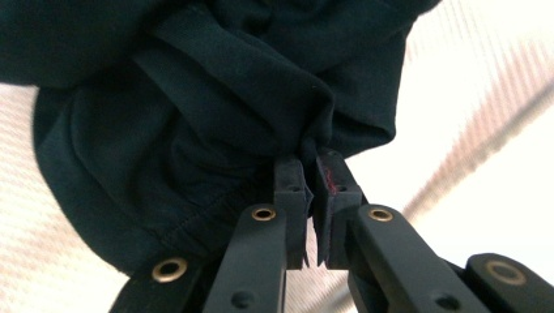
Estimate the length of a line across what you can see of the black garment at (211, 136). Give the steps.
Real size ~ 14.1 cm
Opposite edges: (34, 136), (392, 136)
Size in pixels = 392 - 34 = 358 px
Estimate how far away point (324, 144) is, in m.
0.106
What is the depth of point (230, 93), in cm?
9.3
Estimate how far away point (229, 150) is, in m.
0.097
